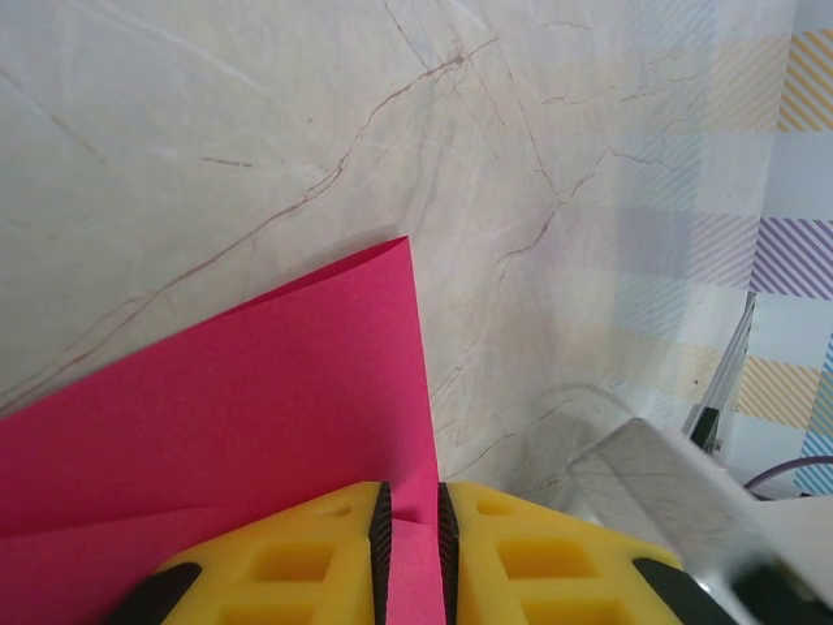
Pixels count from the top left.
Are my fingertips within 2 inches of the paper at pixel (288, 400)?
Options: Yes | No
Yes
